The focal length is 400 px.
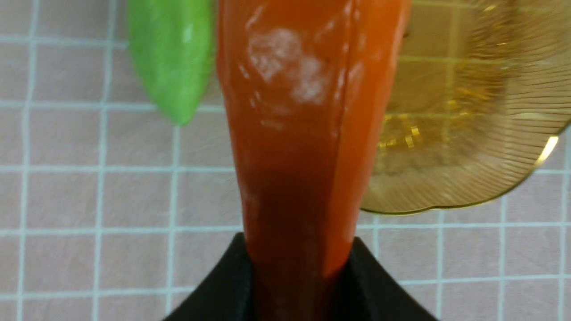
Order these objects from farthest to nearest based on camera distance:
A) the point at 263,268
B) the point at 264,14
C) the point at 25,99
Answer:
the point at 25,99 → the point at 263,268 → the point at 264,14

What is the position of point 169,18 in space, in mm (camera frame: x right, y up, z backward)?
(-68, 85, -233)

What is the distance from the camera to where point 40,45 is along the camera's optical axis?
9.83 inches

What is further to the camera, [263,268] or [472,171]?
[472,171]

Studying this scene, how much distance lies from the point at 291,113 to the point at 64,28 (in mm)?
238

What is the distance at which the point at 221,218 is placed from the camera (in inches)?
10.49

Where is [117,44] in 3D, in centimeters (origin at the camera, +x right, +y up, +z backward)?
(-10.6, 7.6, -25.3)

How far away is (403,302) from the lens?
0.080 meters

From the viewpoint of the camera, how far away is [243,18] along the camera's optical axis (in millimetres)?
68

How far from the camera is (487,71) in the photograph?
0.899ft

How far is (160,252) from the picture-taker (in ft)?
0.867

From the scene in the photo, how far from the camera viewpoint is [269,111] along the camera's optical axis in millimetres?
73

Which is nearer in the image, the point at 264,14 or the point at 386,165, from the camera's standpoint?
the point at 264,14

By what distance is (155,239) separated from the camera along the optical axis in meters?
0.263

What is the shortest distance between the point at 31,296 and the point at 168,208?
0.102m

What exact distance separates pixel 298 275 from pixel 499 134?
0.783ft

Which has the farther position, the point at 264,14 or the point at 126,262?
the point at 126,262

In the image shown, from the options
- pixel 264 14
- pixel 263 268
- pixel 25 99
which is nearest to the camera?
pixel 264 14

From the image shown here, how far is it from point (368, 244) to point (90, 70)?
0.213 metres

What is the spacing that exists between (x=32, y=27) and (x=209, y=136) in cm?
12.6

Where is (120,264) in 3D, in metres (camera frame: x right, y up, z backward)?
(-0.108, -0.064, -0.262)

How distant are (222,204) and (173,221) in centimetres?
3.4

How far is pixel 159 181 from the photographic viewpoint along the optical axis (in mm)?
261
